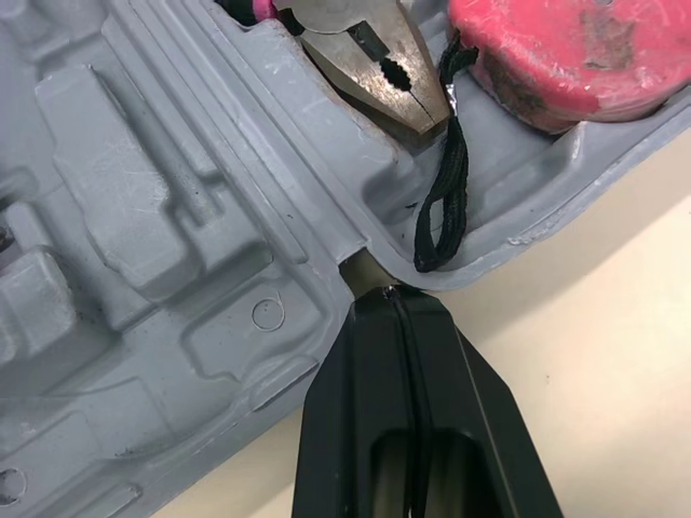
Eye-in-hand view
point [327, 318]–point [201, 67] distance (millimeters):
67
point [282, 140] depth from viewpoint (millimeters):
96
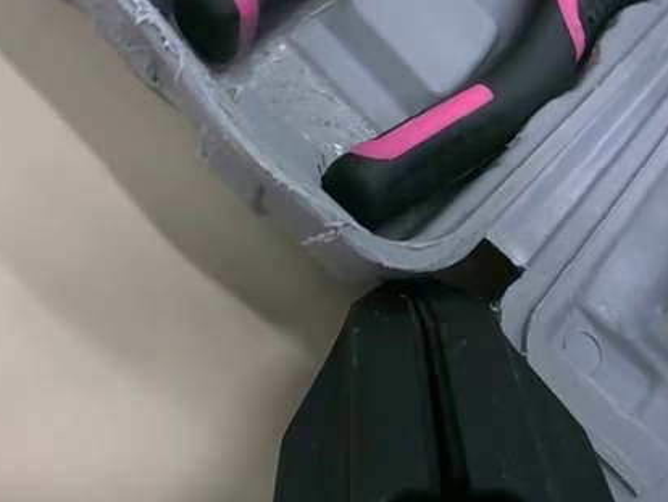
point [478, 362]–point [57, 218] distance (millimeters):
68
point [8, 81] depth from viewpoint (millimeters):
104
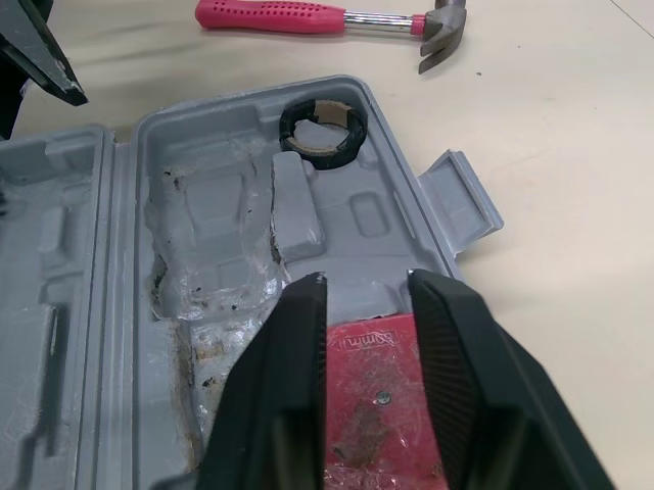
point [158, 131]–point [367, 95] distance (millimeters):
107
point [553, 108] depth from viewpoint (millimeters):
226
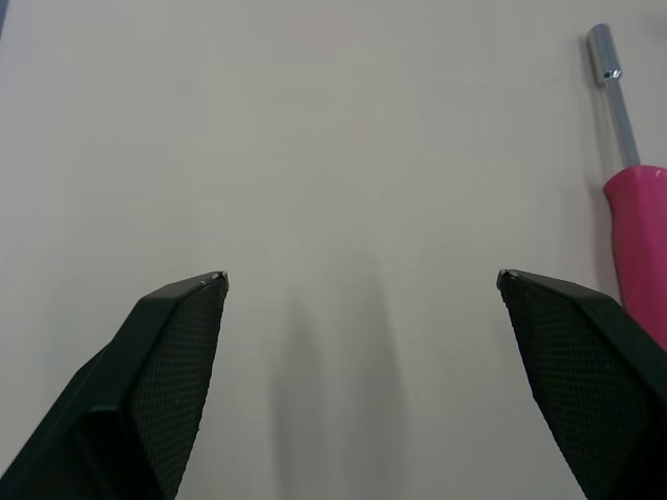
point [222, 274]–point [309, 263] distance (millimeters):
64
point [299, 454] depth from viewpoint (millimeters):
138
